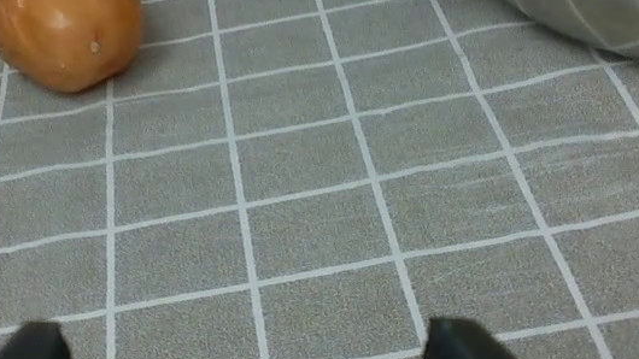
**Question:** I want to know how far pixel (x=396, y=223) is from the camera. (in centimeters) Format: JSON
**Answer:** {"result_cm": 35.6}

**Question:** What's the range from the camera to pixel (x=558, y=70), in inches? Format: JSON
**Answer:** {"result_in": 16.0}

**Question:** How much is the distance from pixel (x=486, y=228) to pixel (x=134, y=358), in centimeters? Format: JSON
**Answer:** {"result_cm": 11.7}

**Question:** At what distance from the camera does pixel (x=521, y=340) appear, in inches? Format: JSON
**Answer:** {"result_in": 12.4}

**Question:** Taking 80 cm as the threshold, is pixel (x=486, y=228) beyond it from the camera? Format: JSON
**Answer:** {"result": false}

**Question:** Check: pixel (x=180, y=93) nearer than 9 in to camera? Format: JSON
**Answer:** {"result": false}

